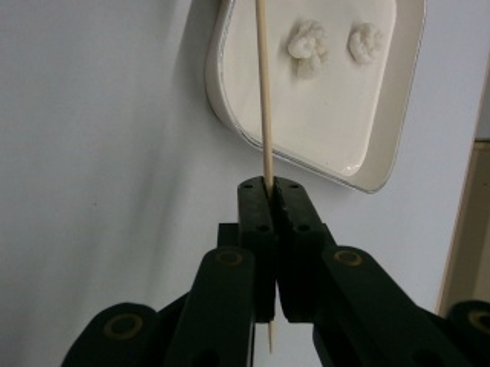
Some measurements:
how far is the white puffed morsel at <307, 48> from the white rounded-square tray at <339, 110> in real life
Answer in a sentence.
=> My estimate is 5.4 centimeters.
What length does the white puffed morsel at <307, 48> have? Tell me briefly.
=> About 2.6 centimeters.
